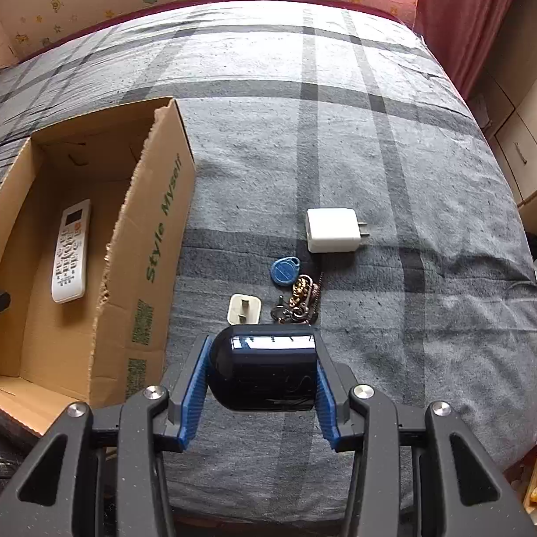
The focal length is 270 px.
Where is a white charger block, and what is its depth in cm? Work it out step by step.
Pixel: (331, 229)
Edges: (333, 208), (334, 252)
Size in the image = sqrt((334 - 333)**2 + (252 - 208)**2) = 44 px
Real size ~ 4.5 cm
Distance from the camera = focal length * real size / size in the image = 270 * 4.5 / 44 = 27.6 cm
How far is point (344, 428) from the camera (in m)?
0.06
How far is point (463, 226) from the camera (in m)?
0.27
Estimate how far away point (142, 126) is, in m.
0.23
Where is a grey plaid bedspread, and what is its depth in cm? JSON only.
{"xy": [306, 106], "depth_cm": 35.1}
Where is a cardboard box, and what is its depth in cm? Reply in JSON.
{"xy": [97, 347], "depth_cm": 13.5}
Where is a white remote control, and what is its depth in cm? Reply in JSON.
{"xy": [70, 254], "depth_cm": 25.3}
